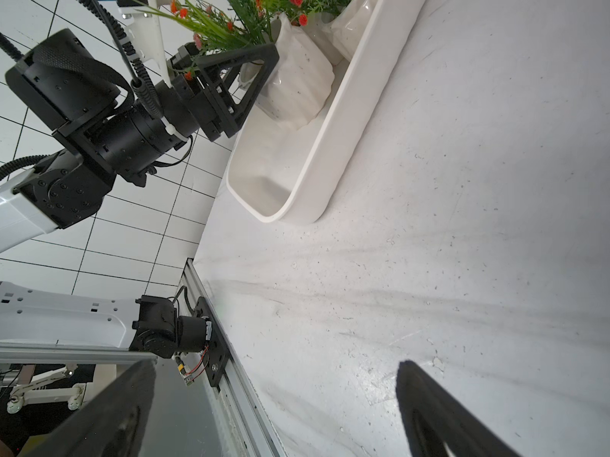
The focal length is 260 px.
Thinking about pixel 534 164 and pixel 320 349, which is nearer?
pixel 534 164

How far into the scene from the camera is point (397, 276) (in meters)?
0.255

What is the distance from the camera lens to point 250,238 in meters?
0.489

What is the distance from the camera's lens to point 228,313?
47.9cm

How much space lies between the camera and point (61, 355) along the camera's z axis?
58.3 centimetres

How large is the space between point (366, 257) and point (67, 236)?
0.695 m

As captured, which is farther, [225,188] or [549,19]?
[225,188]

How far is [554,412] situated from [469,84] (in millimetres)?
237

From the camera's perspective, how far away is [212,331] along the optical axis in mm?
489

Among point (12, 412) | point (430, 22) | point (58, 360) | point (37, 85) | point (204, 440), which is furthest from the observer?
point (12, 412)

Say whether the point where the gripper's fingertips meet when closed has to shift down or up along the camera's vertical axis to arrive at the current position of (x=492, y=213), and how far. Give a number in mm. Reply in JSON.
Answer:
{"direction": "up", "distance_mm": 61}

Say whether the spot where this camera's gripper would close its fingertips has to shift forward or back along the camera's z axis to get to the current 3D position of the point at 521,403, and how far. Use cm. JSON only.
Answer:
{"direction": "forward", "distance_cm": 8.1}

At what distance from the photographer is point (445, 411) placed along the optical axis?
76 mm

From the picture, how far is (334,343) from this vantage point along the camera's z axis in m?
0.286

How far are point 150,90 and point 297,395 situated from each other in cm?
35.1

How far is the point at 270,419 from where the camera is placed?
1.073ft

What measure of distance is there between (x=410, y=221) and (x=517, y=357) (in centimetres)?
11.9

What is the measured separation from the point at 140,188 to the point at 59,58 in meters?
0.487

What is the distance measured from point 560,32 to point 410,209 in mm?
154

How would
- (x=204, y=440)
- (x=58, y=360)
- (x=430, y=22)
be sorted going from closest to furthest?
1. (x=430, y=22)
2. (x=204, y=440)
3. (x=58, y=360)

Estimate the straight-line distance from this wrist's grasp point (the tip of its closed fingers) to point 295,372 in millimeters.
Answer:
250

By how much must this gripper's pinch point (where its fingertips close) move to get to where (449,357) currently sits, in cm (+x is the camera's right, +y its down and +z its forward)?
(11.8, 4.1, 11.4)

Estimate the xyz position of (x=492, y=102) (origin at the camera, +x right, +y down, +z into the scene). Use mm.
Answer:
(154, -98, 234)

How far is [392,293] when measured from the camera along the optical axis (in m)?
0.254

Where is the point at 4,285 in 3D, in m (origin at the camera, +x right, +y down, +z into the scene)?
(-0.424, 0.075, 0.310)

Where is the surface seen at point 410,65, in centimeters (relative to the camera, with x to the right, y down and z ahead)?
(11.8, -17.3, 30.8)

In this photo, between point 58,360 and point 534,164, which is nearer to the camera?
point 534,164
